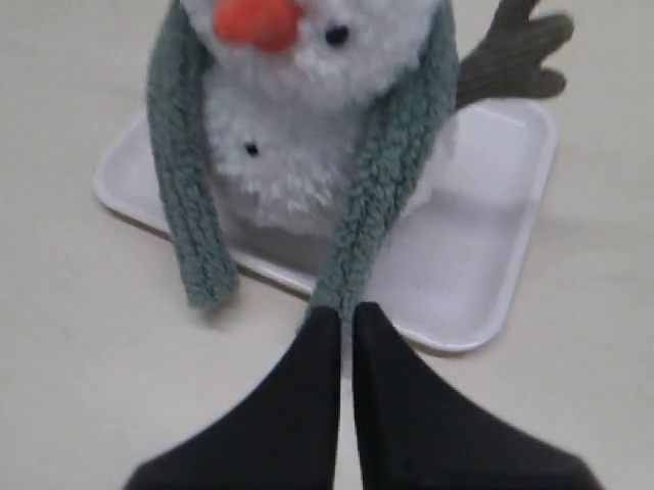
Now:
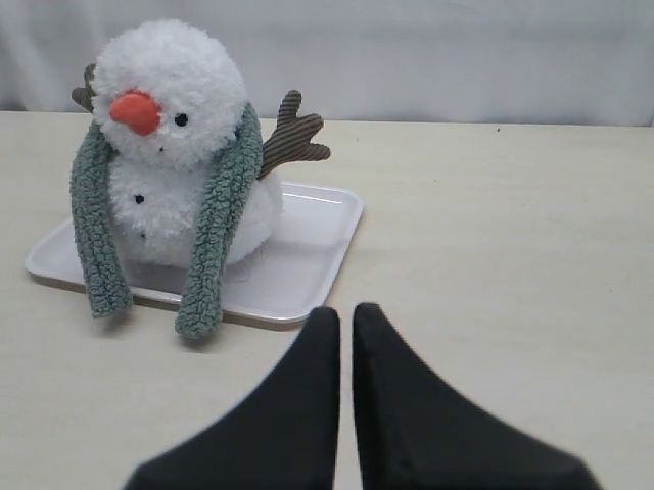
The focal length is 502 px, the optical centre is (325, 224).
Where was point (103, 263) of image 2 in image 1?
[202, 243]
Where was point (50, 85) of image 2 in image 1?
out of view
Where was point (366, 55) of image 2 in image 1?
out of view
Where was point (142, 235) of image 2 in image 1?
[254, 200]
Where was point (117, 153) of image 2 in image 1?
[216, 63]
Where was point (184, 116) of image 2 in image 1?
[344, 32]
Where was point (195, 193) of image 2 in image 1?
[338, 152]
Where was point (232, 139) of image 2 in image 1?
[413, 66]
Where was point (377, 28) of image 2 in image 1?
out of view
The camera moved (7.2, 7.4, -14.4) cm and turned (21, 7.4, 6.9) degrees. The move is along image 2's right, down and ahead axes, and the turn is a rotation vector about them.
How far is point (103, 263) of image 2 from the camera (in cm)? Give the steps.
Match in image 1: (202, 243)
Lens distortion: small
Corrected for the turn = (202, 243) rotated by (-21, -7.4, -6.9) degrees = (130, 466)
Shift in y = 466 - 263 = 203 px
Pixels from centre = 466 - 224 = 242 px
Depth = (focal length * move down - pixels from centre * move ahead) / shift = (502 * 7.4 - 242 * (-14.4)) / 203 = (3714.8 - (-3484.8)) / 203 = 7199.6 / 203 = 35.5 cm
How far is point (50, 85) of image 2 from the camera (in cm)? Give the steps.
Match in image 1: out of view, so can't triangulate
Depth: about 70.7 cm
